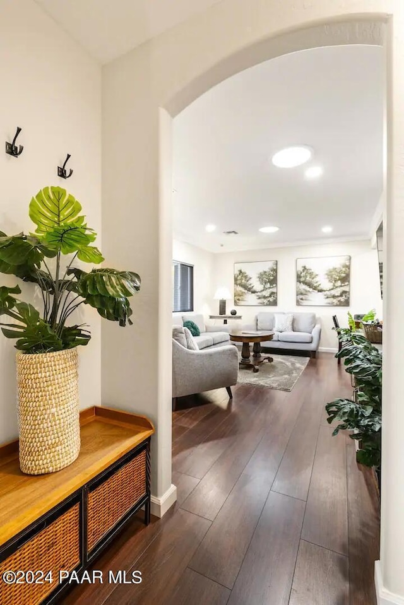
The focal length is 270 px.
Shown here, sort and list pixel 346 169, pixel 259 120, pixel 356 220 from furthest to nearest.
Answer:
pixel 356 220
pixel 346 169
pixel 259 120

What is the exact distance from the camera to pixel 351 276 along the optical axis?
6.14 meters

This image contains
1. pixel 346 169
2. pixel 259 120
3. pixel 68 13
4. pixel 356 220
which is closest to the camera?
pixel 68 13

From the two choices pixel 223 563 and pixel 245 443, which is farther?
pixel 245 443

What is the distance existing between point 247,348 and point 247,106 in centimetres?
370

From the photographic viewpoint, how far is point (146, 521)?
4.72 ft

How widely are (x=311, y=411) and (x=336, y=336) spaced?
384 cm

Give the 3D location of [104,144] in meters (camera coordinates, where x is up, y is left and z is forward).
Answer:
(0.98, 0.61, 1.68)

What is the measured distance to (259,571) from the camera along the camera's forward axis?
1.20 metres

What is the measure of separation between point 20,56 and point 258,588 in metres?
2.61

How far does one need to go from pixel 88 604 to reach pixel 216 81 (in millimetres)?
2455

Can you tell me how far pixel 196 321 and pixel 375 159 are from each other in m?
4.26

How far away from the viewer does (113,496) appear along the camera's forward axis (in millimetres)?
1251

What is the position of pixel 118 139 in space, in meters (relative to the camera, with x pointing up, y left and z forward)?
(0.99, 0.51, 1.63)

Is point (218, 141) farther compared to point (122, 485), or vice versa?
point (218, 141)

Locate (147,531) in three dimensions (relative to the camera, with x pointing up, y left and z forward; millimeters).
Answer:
(-1182, 282, 1394)

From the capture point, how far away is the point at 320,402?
127 inches

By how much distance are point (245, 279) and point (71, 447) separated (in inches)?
256

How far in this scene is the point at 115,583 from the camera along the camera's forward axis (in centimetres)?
114

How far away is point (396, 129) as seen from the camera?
0.99m

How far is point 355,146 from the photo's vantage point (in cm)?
263

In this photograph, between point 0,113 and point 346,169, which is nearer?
point 0,113

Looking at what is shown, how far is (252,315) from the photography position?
7.22 m
